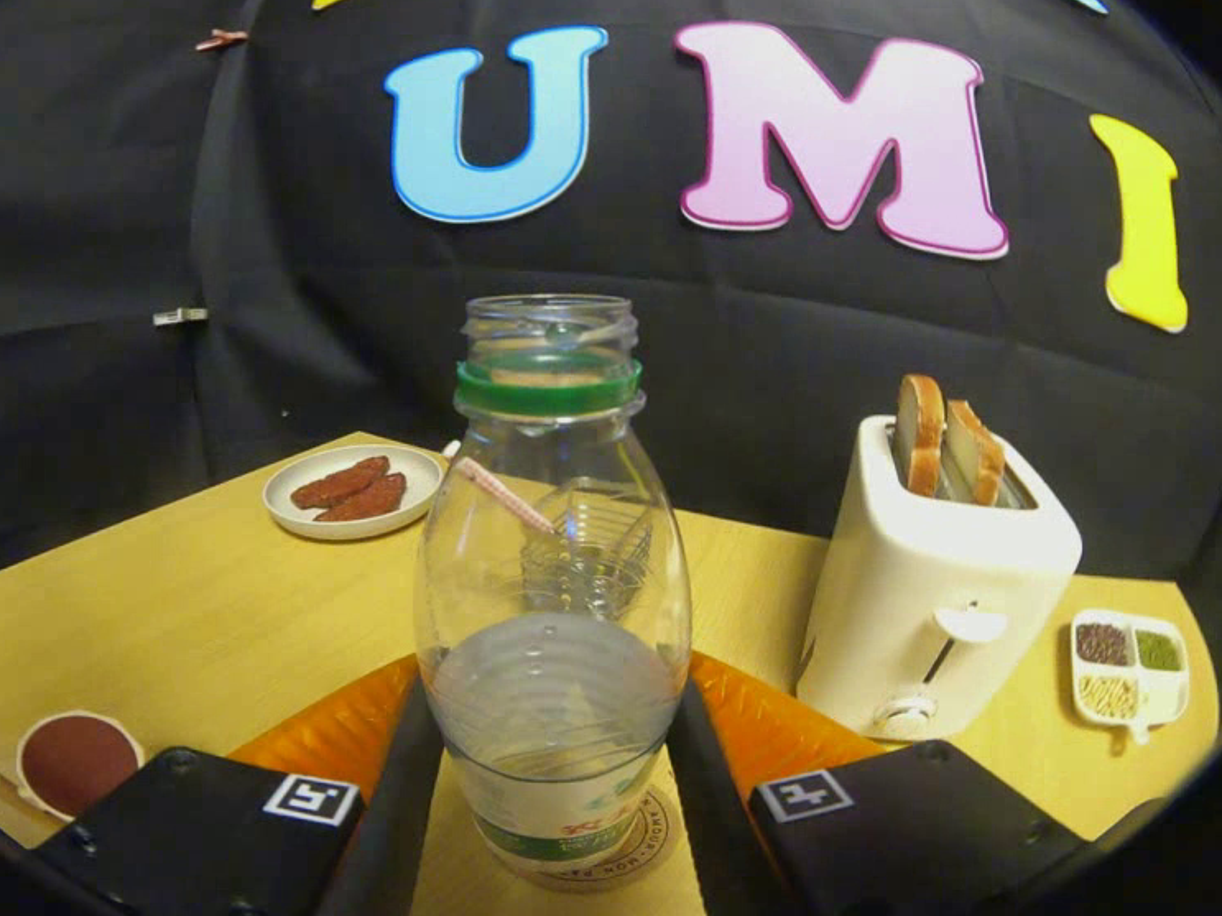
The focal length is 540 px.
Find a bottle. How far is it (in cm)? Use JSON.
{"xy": [555, 582], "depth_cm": 9.1}
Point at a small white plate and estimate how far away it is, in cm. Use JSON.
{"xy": [416, 462], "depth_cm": 61.7}
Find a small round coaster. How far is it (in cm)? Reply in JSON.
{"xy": [657, 824], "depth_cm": 17.3}
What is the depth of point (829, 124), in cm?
39.6
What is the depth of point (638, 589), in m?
0.095
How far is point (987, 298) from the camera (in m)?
0.382
